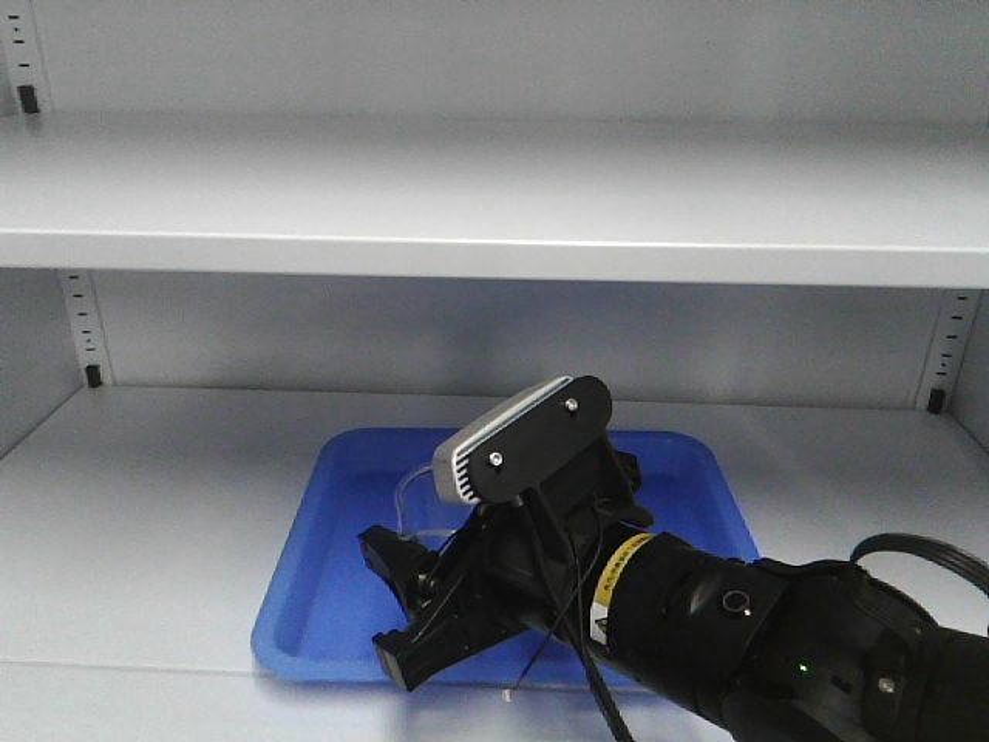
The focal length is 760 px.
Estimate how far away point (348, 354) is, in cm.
80.7
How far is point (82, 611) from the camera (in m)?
0.52
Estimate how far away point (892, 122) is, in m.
0.67
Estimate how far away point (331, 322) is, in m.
0.79
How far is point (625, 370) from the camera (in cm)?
79.3
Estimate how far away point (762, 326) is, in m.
0.77
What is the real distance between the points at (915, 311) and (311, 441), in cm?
59.9
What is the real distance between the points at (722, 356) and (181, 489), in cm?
53.3
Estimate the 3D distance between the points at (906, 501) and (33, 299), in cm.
80.0
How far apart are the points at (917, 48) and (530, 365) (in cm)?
44.5
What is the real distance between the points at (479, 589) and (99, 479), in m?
0.46
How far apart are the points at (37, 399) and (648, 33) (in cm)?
65.3
